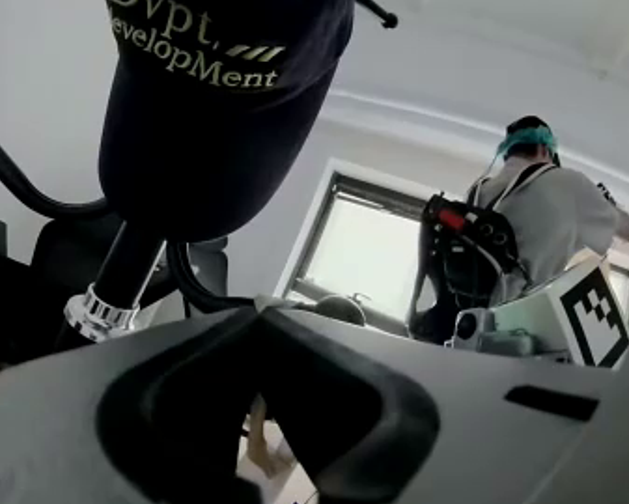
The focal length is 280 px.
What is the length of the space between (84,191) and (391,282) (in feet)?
6.86

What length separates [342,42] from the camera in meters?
0.11

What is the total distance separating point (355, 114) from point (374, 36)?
0.93m

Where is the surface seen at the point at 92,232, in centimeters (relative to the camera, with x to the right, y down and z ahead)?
(-56.1, -2.0, 59.0)

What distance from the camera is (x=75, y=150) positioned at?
1.10 metres

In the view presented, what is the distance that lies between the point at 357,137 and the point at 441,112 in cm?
65.9

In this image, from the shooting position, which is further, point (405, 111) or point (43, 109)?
point (405, 111)

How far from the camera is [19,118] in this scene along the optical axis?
74.0cm

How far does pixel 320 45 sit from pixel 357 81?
166.5 centimetres

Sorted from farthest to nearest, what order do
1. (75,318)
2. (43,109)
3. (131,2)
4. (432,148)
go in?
(432,148)
(43,109)
(75,318)
(131,2)

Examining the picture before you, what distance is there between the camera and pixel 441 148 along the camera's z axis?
5.775ft

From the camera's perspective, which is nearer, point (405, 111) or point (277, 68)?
point (277, 68)

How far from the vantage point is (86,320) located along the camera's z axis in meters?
0.14

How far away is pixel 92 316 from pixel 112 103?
0.13m

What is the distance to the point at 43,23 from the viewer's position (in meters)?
0.60

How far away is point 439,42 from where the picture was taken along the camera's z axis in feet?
5.93

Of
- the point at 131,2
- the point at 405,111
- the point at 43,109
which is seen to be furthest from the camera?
the point at 405,111

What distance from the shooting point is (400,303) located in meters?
2.05

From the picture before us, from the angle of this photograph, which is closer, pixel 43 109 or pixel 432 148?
pixel 43 109

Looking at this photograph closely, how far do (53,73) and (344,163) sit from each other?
6.168ft

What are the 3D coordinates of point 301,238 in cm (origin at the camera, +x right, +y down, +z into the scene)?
(-8.7, -9.3, 196.4)

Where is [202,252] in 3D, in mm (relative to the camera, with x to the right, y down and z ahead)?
(-570, 22, 1396)

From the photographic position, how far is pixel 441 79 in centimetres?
178.7
